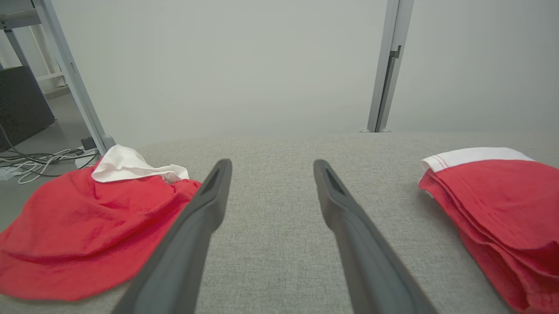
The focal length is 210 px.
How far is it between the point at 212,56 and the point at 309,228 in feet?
1.94

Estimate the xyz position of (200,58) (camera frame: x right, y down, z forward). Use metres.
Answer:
(-0.239, -0.284, 0.629)

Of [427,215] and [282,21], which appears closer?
[427,215]

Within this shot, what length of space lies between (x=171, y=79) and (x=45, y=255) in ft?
1.98

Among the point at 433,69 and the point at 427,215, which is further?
the point at 433,69

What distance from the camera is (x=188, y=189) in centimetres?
23.5

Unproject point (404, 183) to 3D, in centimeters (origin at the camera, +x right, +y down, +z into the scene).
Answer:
(15.9, 3.9, 27.4)

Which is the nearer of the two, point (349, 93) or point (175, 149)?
point (175, 149)

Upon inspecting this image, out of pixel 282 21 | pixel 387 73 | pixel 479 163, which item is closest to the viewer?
pixel 479 163

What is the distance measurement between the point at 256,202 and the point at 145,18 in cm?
64.8

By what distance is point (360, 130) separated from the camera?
2.368 feet

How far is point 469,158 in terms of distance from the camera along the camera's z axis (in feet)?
0.74

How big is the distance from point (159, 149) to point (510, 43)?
3.105 ft

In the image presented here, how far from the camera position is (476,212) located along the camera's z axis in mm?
181

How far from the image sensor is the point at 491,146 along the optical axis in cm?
35.5

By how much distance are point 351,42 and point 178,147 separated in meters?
0.53

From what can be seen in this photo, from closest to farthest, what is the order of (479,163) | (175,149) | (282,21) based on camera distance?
(479,163) < (175,149) < (282,21)

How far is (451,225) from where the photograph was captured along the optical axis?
0.22 m

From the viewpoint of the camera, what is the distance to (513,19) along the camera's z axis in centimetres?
53.1

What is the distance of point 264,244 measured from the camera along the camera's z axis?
0.21 m

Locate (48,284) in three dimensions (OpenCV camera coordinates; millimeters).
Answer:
(-203, 114, 172)

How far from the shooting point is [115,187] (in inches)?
9.47

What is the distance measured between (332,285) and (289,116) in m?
0.58
